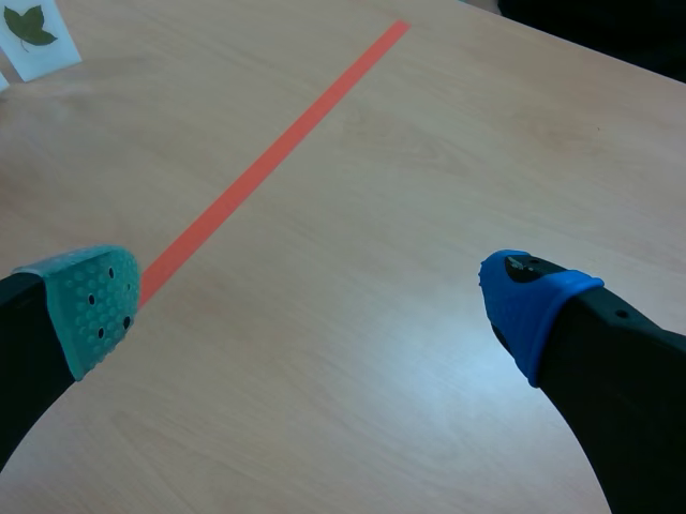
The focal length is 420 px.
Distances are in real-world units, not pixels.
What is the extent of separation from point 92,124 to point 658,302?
0.542 meters

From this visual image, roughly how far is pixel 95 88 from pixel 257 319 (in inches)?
12.49

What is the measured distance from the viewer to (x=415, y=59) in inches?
19.67

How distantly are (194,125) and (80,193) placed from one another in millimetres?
121

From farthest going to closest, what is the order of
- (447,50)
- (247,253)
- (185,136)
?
(447,50)
(185,136)
(247,253)

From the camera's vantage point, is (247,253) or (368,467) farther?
(247,253)

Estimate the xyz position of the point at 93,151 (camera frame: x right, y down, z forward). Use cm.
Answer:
(-23.9, -9.7, 38.7)

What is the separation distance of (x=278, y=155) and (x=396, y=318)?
194mm

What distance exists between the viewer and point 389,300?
13.10 inches

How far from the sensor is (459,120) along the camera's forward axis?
1.473 ft

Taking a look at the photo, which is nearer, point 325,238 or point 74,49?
point 325,238

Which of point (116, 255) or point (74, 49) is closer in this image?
point (116, 255)

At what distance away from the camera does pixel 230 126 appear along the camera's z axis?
41.7 centimetres

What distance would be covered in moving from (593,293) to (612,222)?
0.376m

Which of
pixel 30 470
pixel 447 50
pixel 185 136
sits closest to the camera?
pixel 30 470

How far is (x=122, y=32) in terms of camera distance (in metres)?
0.483

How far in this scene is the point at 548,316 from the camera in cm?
8.5

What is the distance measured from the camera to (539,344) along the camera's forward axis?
88 mm

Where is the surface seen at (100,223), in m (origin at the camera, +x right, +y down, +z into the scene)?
(-0.209, -0.027, 0.348)

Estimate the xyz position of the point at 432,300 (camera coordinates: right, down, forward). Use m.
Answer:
(0.066, 0.036, 0.336)

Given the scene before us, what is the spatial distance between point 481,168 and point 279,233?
0.211 meters

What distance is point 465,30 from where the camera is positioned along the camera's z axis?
541 mm

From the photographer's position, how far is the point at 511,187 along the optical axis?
0.405 metres
